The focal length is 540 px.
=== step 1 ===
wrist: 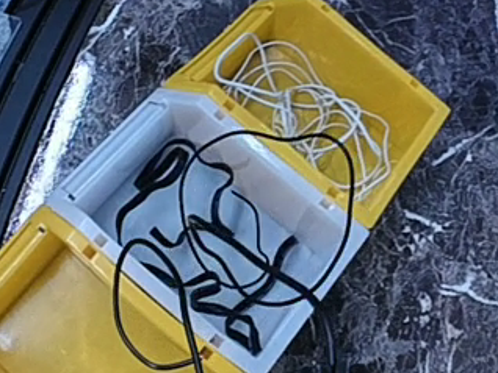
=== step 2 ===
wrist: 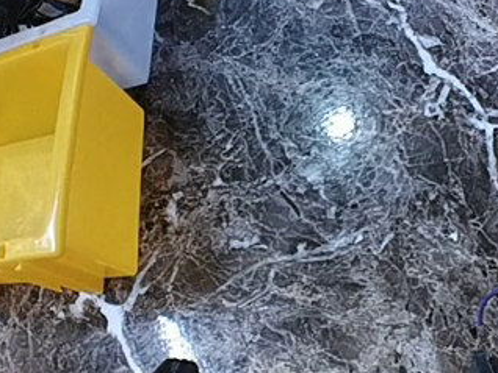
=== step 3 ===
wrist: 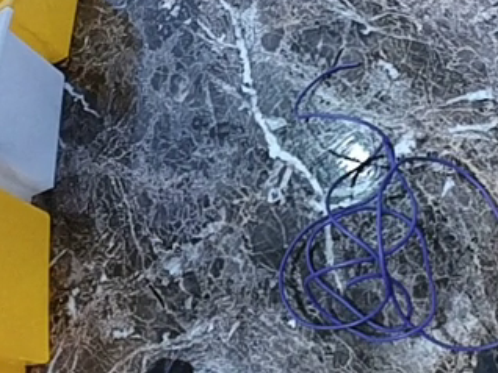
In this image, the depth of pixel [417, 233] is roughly 9.1 inches.
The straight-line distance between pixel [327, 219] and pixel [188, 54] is 6.4 inches.
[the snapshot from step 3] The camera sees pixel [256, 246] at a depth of 10.7 inches.
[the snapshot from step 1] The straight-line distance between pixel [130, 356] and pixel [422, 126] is 10.6 inches.
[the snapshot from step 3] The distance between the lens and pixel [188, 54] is 13.7 inches.
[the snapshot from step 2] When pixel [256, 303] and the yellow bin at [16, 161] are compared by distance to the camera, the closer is pixel [256, 303].
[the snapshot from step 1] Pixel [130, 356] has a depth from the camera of 14.3 inches.
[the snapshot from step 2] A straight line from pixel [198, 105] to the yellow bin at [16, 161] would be 5.4 inches long.
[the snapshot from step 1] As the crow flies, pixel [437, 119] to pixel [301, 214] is 4.9 inches.
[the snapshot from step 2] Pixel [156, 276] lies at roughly 11.1 inches from the camera.
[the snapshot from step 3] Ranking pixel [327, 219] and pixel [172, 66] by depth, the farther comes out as pixel [172, 66].
